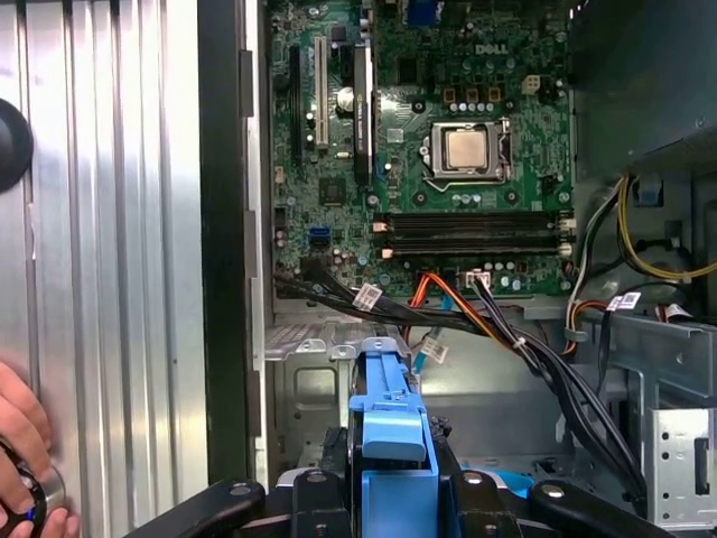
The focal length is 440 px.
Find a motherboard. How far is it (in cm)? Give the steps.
Position in the image: (421, 112)
Edges: (272, 148), (569, 148)
Size in pixels = 569 - 272 = 297 px
True size ≈ 24.3 cm
Distance from the camera = focal length · true size / size in pixels = 440 · 24.3 / 297 = 36.0 cm
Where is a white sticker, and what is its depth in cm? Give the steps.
Position in the image: (370, 294)
Edges: (359, 309), (374, 285)
Size in pixels = √((374 - 359)² + (309 - 285)²) = 28 px
True size ≈ 1.9 cm
Distance from the camera = focal length · true size / size in pixels = 440 · 1.9 / 28 = 29.9 cm
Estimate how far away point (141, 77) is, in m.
0.38
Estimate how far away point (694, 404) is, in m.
0.23
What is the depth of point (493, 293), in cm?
36.2
